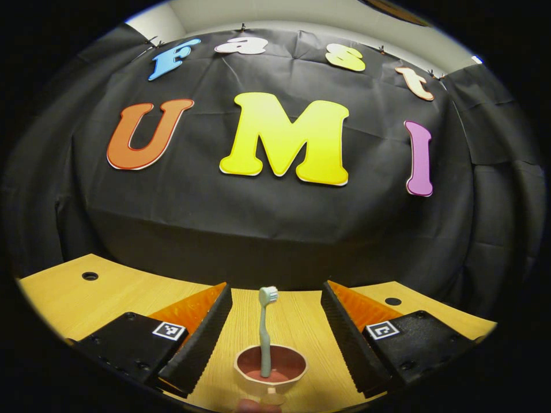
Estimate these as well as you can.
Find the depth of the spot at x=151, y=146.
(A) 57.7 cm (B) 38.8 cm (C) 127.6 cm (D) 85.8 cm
B
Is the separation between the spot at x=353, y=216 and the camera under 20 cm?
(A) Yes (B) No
B
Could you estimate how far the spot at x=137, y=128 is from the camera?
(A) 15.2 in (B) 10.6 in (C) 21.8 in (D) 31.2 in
A
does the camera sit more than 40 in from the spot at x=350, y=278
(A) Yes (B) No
B
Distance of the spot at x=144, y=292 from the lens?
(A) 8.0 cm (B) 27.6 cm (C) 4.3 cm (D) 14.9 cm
B
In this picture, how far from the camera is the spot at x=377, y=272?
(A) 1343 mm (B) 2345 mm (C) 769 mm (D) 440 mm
D
